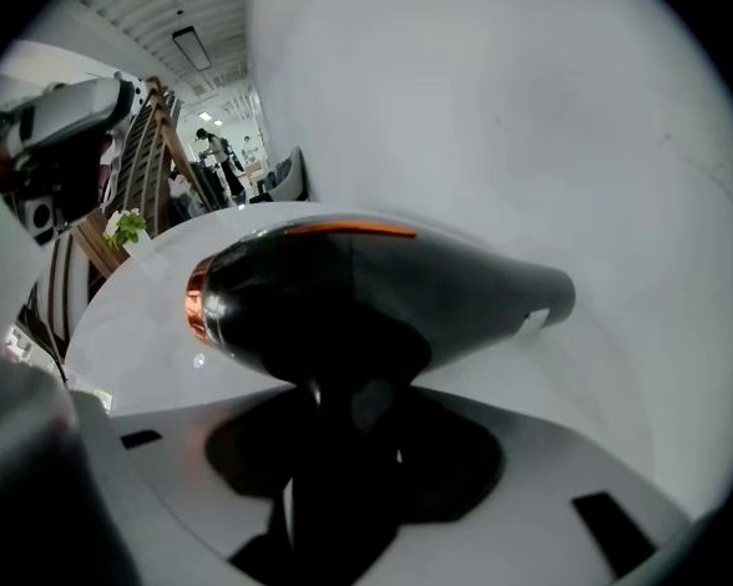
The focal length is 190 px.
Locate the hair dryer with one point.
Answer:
(367,289)

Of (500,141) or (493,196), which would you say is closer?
(500,141)

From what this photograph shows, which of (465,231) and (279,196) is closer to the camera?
(465,231)

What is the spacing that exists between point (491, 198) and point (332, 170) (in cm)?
61.6

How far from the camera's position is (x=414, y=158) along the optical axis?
27.8 cm

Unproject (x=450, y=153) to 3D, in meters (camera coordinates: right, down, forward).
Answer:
(0.120, -0.192, 0.216)

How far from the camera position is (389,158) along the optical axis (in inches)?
13.06

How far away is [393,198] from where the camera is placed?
38.8cm

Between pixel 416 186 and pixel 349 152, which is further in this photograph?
pixel 349 152

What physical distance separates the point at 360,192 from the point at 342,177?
5.40 inches

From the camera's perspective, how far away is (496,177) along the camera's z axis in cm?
17.9

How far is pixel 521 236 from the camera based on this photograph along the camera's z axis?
0.608 feet

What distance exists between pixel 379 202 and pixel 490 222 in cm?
29.8

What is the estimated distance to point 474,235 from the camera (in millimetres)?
250

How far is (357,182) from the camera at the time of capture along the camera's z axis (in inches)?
19.87

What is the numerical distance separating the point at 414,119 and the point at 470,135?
0.108 metres

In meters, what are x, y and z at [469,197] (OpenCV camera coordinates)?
(0.144, -0.131, 0.228)

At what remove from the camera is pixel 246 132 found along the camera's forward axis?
361.0 centimetres
